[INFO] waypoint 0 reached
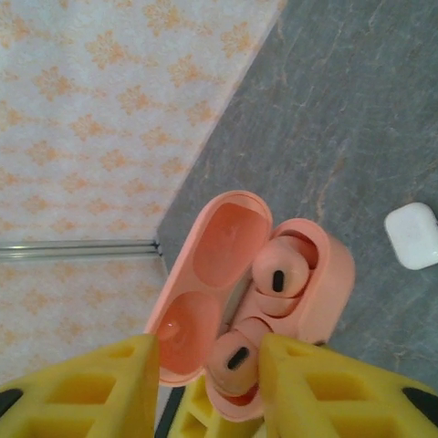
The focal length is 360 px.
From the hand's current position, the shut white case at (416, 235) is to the right.
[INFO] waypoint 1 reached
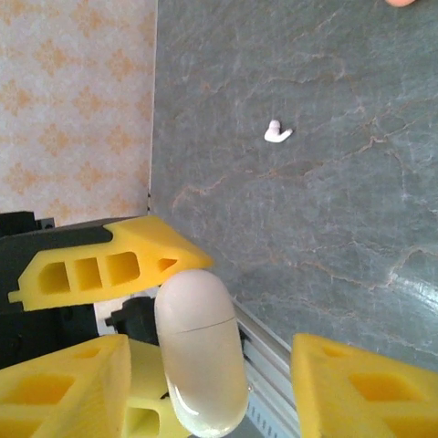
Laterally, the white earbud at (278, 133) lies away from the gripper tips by 73 millimeters right.
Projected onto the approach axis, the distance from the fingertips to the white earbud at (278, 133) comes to 310 millimeters.
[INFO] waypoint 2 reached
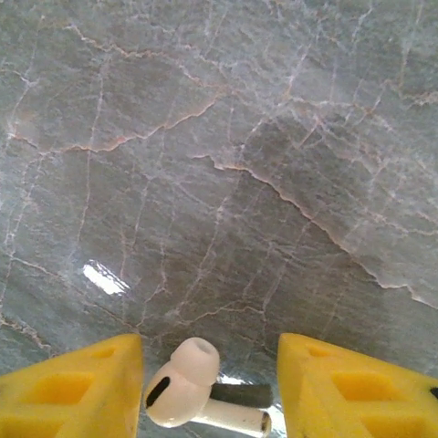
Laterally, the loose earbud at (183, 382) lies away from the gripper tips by 7 millimeters left.
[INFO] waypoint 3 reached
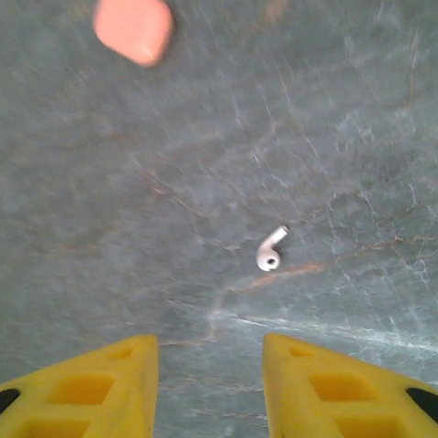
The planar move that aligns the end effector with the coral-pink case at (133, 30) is 53 millimeters left and 81 millimeters up.
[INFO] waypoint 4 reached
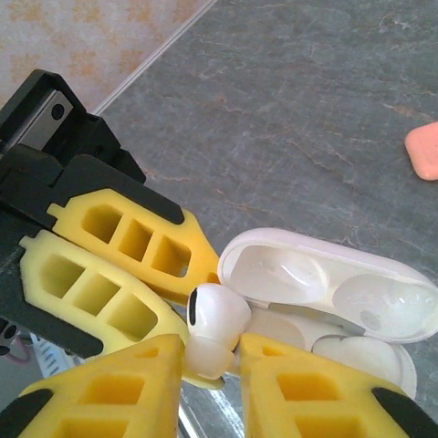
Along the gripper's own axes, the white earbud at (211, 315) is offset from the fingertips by 0 millimeters right, 8 millimeters up and 4 millimeters forward.
